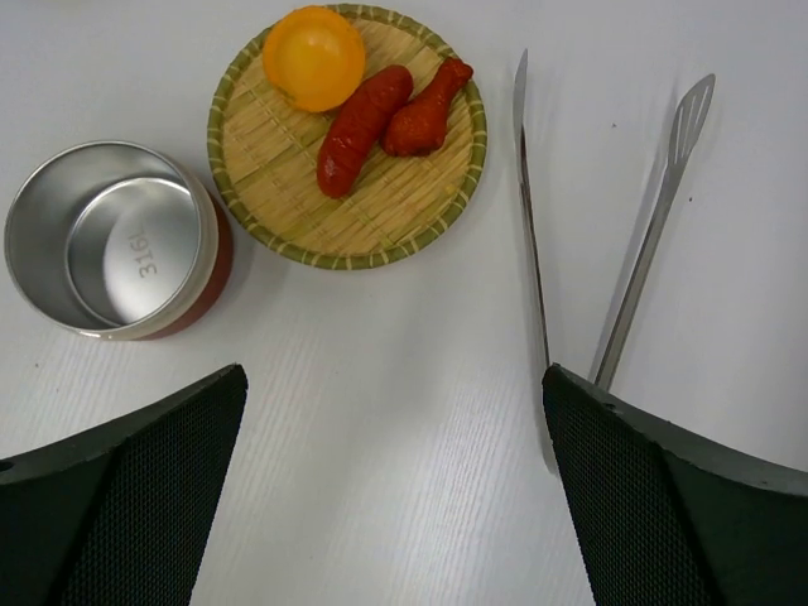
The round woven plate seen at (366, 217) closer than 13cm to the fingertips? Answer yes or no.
No
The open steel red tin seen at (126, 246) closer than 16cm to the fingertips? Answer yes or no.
No
